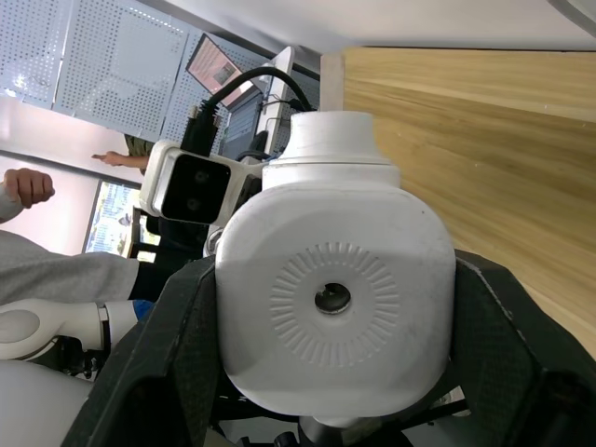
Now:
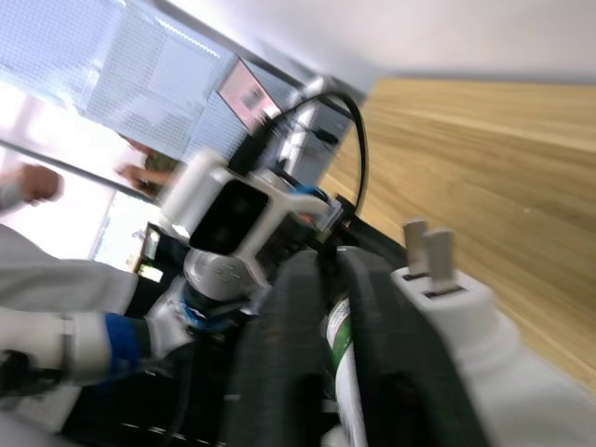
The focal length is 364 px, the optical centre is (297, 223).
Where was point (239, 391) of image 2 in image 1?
on the gripper
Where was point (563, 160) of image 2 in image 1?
[503, 119]
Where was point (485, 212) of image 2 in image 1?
[444, 169]
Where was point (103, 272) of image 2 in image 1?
[107, 261]
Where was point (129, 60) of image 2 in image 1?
[91, 45]
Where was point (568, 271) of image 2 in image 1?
[508, 212]
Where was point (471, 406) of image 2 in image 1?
on the gripper
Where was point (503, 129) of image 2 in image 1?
[454, 93]
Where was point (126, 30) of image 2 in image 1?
[82, 15]
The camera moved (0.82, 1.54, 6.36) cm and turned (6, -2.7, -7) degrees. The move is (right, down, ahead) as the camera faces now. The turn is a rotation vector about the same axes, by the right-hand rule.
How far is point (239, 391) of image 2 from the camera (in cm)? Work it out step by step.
Same point in image 1: it moves with the camera, so can't triangulate
Depth by eye ~ 6.5 cm
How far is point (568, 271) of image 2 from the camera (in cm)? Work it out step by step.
Same point in image 1: (508, 212)
Lens distortion: small
With the camera's turn undone = (508, 212) rotated by (-6, 2.7, 7) degrees = (530, 278)
Shift in x = 530 - 568 = -38 px
Pixels from centre = 530 - 297 = 233 px
Depth = (focal length * move right - pixels from centre * move ahead) / shift = (364 * 0.82 - 233 * 6.36) / (-38) = (298.48 - 1481.88) / (-38) = -1183.4 / (-38) = 31.1 cm
